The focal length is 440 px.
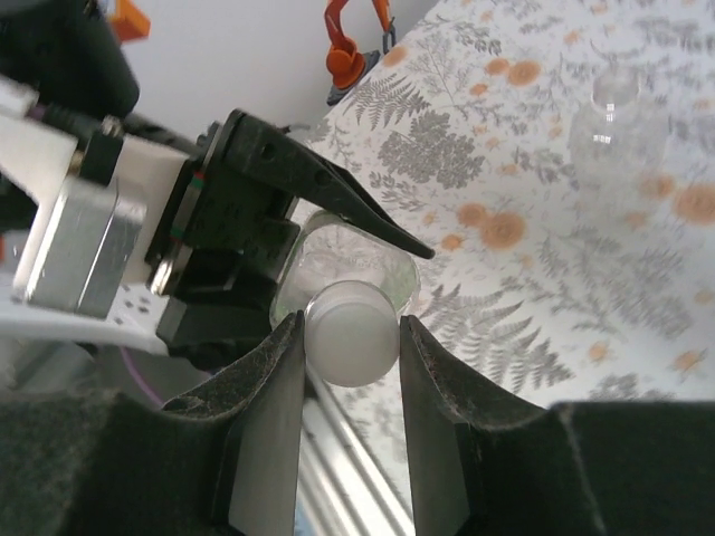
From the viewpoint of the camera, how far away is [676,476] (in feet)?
0.101

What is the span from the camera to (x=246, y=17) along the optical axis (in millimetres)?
610

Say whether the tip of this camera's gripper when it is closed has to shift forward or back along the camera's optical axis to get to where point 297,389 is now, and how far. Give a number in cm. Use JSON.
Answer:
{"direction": "back", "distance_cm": 3.2}

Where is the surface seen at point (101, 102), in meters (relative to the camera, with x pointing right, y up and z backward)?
(-0.118, 0.075, -0.199)

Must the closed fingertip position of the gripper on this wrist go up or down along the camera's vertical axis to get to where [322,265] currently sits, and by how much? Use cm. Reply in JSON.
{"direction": "up", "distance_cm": 2.0}

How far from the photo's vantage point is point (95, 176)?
0.131 metres

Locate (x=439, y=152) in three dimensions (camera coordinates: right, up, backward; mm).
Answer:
(101, 143, -553)

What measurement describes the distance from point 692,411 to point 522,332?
1.326 ft

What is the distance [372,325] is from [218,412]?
3.07 inches

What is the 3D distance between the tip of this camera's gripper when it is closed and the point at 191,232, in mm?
84

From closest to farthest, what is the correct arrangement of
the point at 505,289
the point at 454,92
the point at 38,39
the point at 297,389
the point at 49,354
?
the point at 297,389 → the point at 38,39 → the point at 505,289 → the point at 454,92 → the point at 49,354

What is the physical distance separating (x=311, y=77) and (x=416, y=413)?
27.89 inches

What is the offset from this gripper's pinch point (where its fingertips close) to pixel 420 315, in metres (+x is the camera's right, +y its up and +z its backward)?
(0.067, -0.034, -0.323)

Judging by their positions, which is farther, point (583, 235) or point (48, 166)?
point (583, 235)

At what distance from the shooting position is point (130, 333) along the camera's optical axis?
0.404m

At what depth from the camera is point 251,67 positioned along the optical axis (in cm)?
65.6

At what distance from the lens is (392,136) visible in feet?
1.983

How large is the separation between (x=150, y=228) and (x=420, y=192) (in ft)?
1.320

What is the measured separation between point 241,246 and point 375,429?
11.48 inches

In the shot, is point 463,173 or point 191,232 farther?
point 463,173

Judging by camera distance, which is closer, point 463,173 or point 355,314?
point 355,314

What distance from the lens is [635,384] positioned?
353mm

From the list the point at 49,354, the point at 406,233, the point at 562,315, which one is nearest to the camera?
the point at 406,233

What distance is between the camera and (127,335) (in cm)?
40.6

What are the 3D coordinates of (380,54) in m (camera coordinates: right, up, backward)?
(0.036, 0.365, -0.752)

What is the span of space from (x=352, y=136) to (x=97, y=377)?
55.2 centimetres

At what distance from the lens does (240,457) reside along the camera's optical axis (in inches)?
2.44
